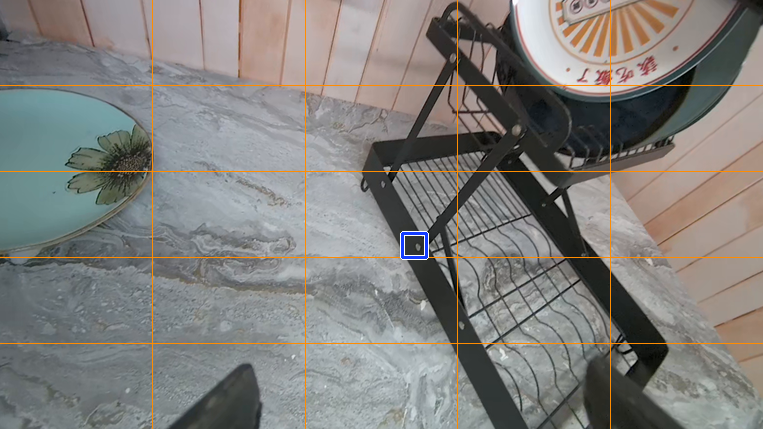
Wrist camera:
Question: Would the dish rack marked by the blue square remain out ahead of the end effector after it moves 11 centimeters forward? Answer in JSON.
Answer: {"answer": true}

